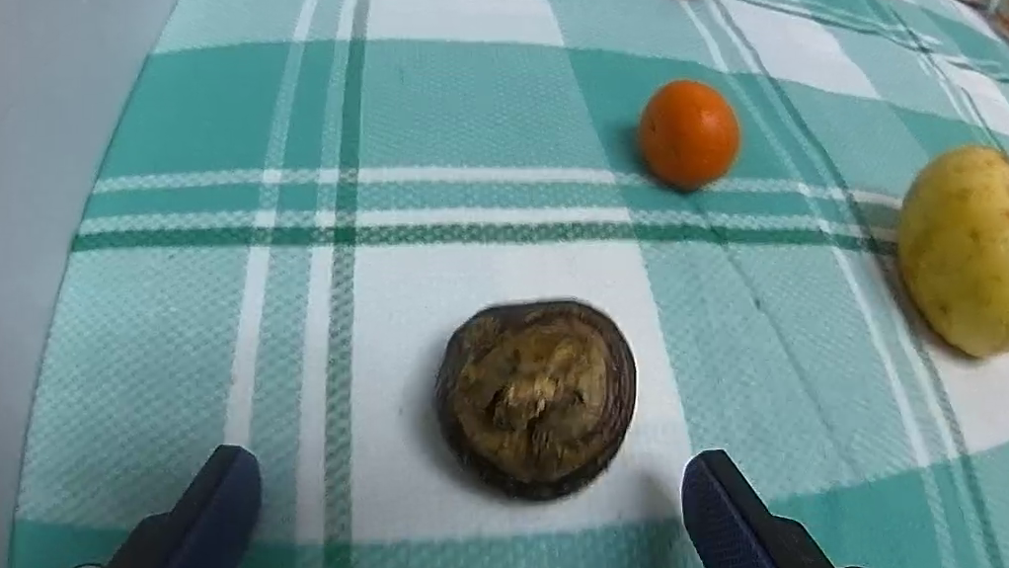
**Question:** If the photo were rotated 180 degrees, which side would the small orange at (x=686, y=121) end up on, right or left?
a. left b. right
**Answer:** a

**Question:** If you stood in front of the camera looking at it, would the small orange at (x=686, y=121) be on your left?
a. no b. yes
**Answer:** b

